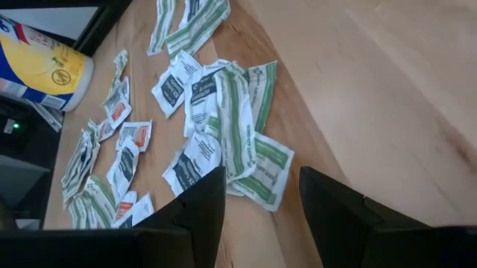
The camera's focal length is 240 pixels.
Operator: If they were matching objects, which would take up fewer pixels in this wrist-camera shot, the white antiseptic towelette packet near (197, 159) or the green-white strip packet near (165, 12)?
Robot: the green-white strip packet
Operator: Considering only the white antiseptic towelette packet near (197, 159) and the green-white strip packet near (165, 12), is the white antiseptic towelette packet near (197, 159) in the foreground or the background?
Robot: the foreground
